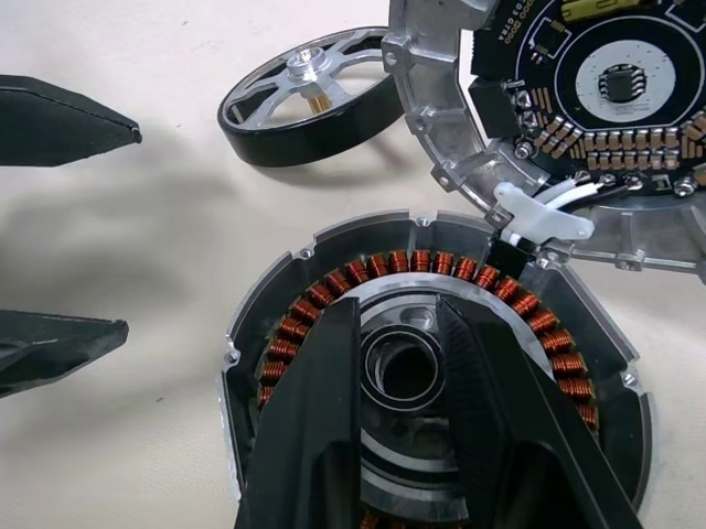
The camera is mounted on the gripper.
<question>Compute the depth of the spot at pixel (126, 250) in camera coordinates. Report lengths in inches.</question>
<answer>approximately 6.2 in</answer>
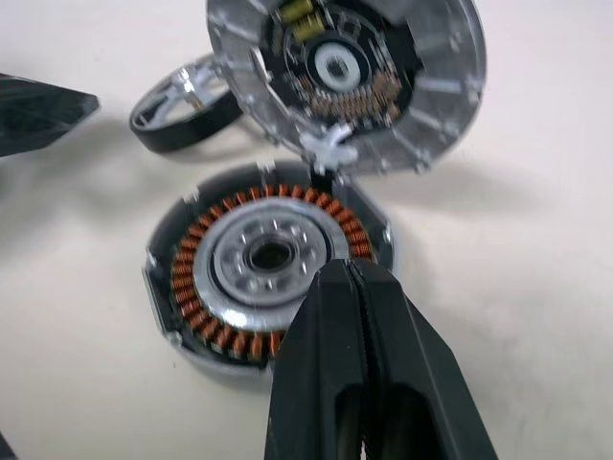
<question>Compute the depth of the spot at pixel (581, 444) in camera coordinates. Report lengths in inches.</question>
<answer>approximately 4.4 in</answer>
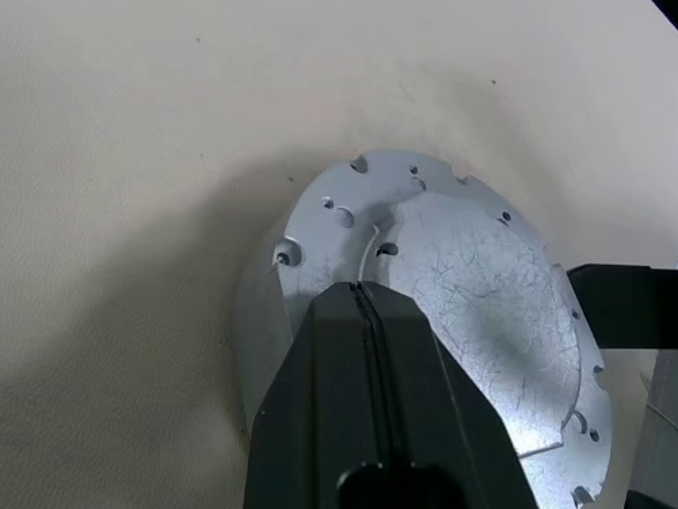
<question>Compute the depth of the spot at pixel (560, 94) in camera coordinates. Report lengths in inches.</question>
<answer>approximately 10.8 in</answer>
